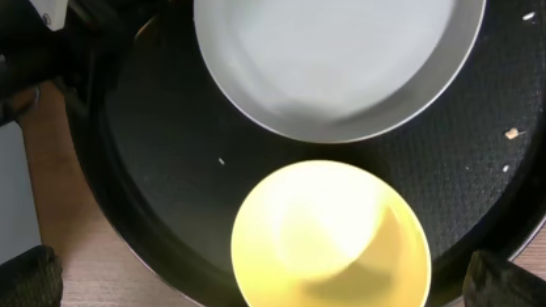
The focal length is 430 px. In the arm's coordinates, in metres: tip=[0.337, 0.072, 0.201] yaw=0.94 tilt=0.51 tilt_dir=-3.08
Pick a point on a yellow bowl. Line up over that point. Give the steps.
Yellow bowl: pixel (330, 242)
Spot straight below the gripper: (364, 155)
Error right in the picture ≈ -0.021 m
Error up in the picture ≈ -0.060 m
Picture right, in the arm's axes = (cos(yaw), sin(yaw)) = (cos(0.94), sin(0.94)) = (0.590, 0.808)
Picture up, in the arm's axes = (-sin(yaw), cos(yaw)) = (-0.808, 0.590)
Move = error right · picture right + error up · picture up = -0.021 · (0.590, 0.808) + (-0.060) · (-0.808, 0.590) = (0.036, -0.052) m
Goal = tip + move = (0.337, 0.072) + (0.036, -0.052) = (0.373, 0.020) m
Distance to move = √(0.036² + (-0.052)²) = 0.063 m
Lined up already (within 0.02 m)? 0.063 ≥ 0.02, so no
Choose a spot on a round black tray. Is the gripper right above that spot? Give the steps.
Round black tray: pixel (176, 155)
Spot straight below the gripper: (364, 155)
Error right in the picture ≈ -0.147 m
Error up in the picture ≈ -0.009 m
Picture right, in the arm's axes = (cos(yaw), sin(yaw)) = (cos(0.94), sin(0.94)) = (0.590, 0.808)
Picture up, in the arm's axes = (-sin(yaw), cos(yaw)) = (-0.808, 0.590)
Move = error right · picture right + error up · picture up = -0.147 · (0.590, 0.808) + (-0.009) · (-0.808, 0.590) = (-0.079, -0.124) m
Goal = tip + move = (0.337, 0.072) + (-0.079, -0.124) = (0.258, -0.052) m
Distance to move = √((-0.079)² + (-0.124)²) = 0.147 m
Lined up (within 0.02 m)? 0.147 ≥ 0.02, so no
